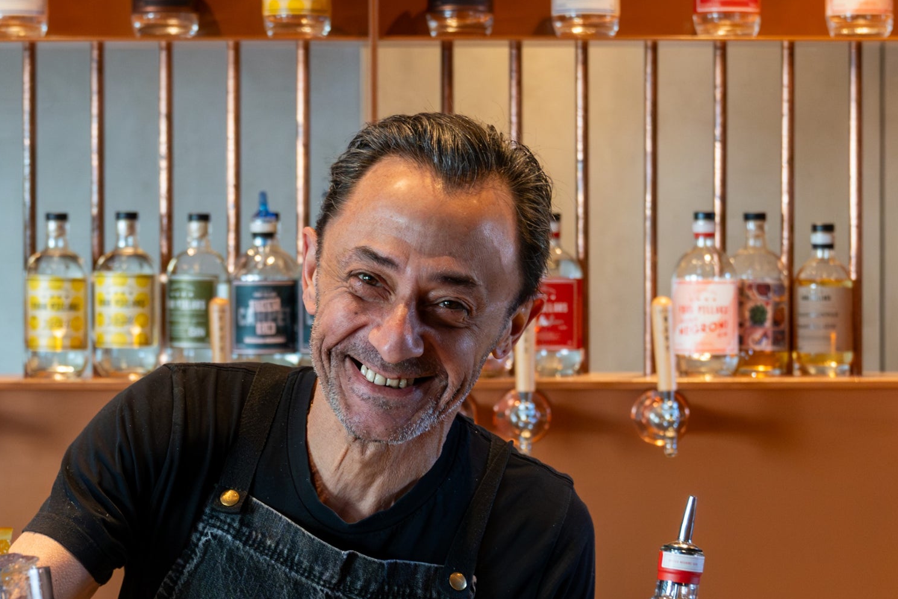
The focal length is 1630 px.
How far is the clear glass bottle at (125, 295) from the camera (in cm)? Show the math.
Edge pixels: (123, 211), (126, 376)
Actual size ≈ 25.6 cm
Size in the image = √((126 - 123)² + (376 - 211)²) = 165 px
Depth = focal length × actual size / size in the image = 1630 × 25.6 / 165 = 252.9 cm
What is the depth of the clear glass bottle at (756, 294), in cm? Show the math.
Edge pixels: (756, 212), (764, 375)
Actual size ≈ 25.9 cm
Size in the image = √((764 - 756)² + (375 - 212)²) = 163 px
Depth = focal length × actual size / size in the image = 1630 × 25.9 / 163 = 259.0 cm
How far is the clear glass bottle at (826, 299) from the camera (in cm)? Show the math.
Edge pixels: (823, 223), (823, 375)
Actual size ≈ 24.2 cm
Size in the image = 375 - 223 = 152 px
Depth = focal length × actual size / size in the image = 1630 × 24.2 / 152 = 259.5 cm
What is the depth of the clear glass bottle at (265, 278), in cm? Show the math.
Edge pixels: (265, 192), (263, 361)
Actual size ≈ 25.9 cm
Size in the image = √((265 - 263)² + (361 - 192)²) = 169 px
Depth = focal length × actual size / size in the image = 1630 × 25.9 / 169 = 249.8 cm
